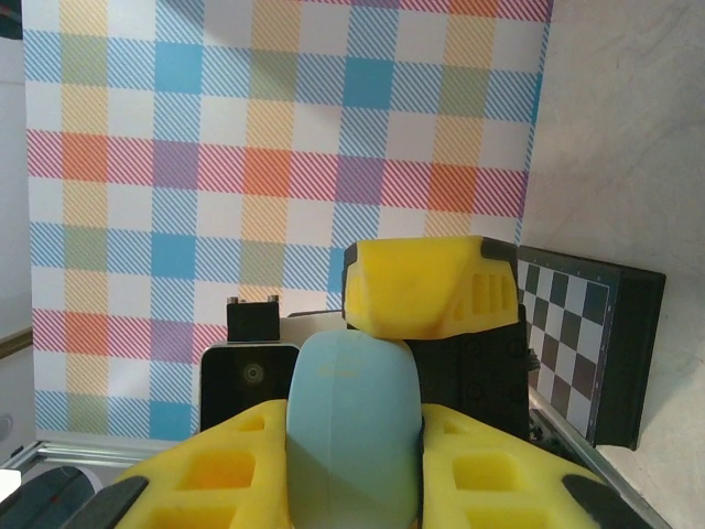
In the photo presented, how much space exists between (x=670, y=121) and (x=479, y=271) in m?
0.43

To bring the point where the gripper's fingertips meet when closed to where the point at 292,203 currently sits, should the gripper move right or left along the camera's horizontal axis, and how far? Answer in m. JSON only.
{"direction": "left", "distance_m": 0.106}

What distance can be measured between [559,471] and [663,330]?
432mm

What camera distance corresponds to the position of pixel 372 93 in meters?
0.79

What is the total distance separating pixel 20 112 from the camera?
206.3cm

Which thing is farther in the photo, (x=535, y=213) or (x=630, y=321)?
(x=535, y=213)

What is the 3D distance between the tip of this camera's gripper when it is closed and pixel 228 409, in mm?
92

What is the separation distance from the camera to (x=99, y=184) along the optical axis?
825 millimetres

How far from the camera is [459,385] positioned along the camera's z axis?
163mm

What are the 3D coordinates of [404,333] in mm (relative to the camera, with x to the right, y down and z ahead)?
(13, 15, 96)

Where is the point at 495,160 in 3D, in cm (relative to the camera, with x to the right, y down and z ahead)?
(27.5, -19.7, 80.3)

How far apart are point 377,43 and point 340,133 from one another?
172 mm

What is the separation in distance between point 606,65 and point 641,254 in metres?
0.26

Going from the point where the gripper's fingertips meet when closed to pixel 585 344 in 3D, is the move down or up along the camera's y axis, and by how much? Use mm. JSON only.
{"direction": "down", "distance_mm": 48}

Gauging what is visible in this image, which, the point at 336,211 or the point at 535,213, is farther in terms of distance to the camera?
the point at 336,211

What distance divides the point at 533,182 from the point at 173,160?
2.137 feet

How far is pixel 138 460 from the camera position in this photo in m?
0.88

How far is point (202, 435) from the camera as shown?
74 millimetres

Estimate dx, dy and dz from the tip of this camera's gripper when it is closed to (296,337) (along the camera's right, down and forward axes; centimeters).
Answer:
(-2.4, -0.4, 9.7)

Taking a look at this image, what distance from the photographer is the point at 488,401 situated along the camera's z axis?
161 mm

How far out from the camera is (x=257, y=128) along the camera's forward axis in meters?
0.80

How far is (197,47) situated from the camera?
0.78 meters

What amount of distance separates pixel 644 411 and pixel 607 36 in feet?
1.47

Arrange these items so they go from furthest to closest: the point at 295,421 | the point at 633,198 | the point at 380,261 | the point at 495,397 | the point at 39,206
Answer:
the point at 39,206 → the point at 633,198 → the point at 495,397 → the point at 380,261 → the point at 295,421

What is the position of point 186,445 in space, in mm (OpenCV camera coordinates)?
(-27, 30, 71)

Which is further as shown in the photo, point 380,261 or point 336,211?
point 336,211

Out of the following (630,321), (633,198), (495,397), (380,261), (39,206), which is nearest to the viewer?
(380,261)
